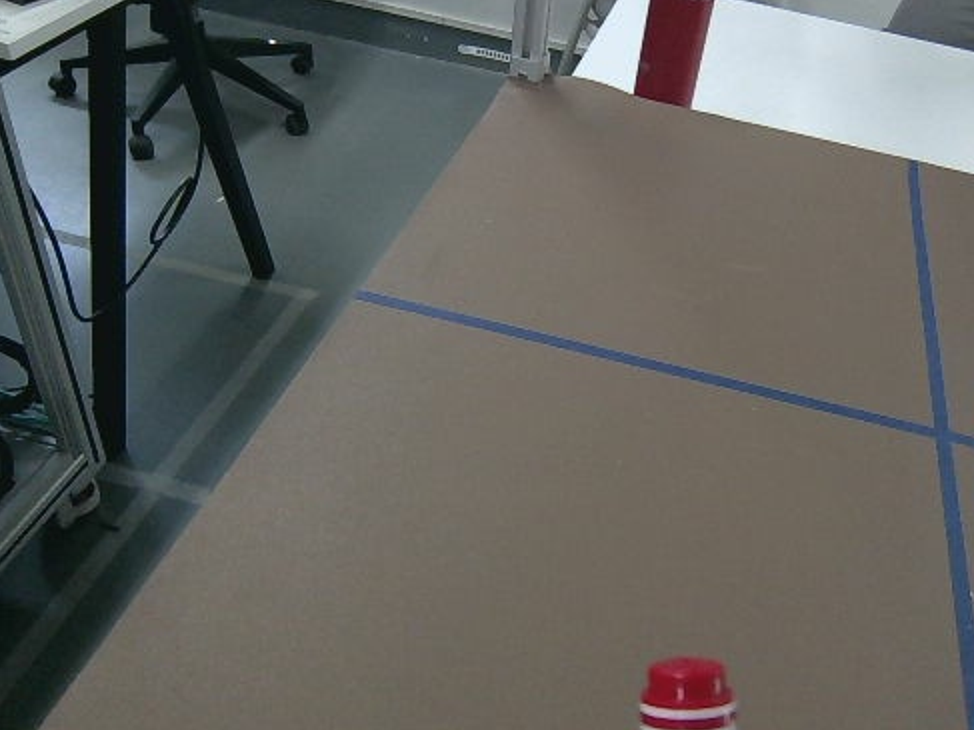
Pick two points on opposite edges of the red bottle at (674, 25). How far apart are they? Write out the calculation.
True span ≈ 6.2 cm
Endpoints: (646, 19), (706, 32)
Apparent span = √((706 - 646)² + (32 - 19)²) = 61 px
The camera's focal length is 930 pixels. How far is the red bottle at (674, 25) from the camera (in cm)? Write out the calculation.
Depth = focal length · true span / apparent span = 930 · 6.2 / 61 = 94.5 cm
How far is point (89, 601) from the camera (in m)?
1.331
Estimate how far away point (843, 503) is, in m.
0.545
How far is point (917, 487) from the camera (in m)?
0.564
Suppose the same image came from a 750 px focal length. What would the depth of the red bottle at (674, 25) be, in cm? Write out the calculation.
Depth = focal length · true span / apparent span = 750 · 6.2 / 61 = 76.2 cm
